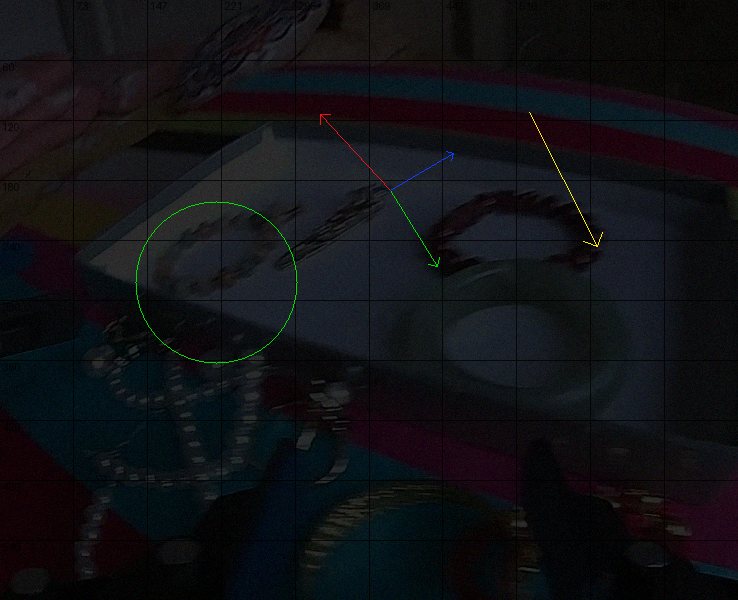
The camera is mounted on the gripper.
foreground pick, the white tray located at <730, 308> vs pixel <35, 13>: the white tray located at <730, 308>
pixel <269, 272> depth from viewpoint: 25.4 cm
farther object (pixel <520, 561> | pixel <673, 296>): pixel <673, 296>
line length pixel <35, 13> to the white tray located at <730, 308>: 260.7 cm
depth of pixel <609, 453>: 13.5 cm
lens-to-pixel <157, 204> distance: 28.3 cm
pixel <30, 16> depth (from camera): 170.6 cm
